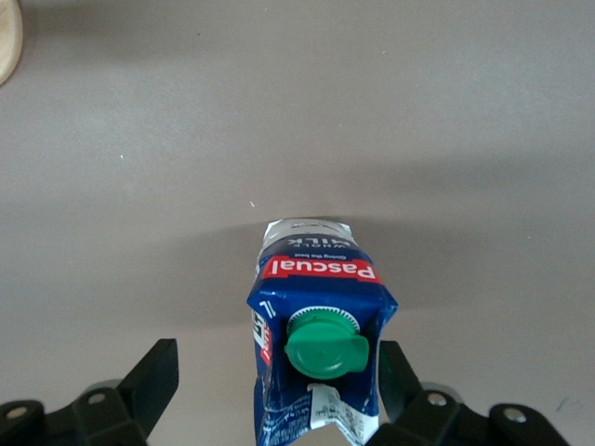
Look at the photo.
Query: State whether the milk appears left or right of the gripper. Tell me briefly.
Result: The answer is right.
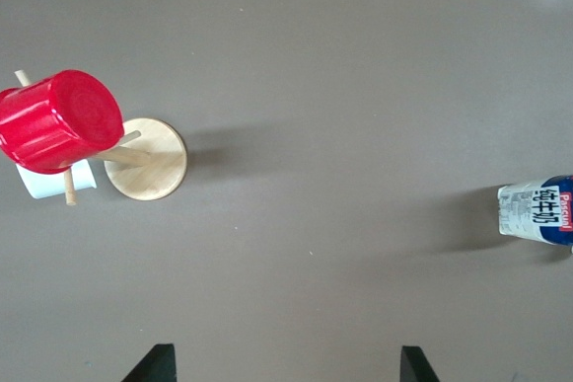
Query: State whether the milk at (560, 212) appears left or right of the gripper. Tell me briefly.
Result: The answer is right.
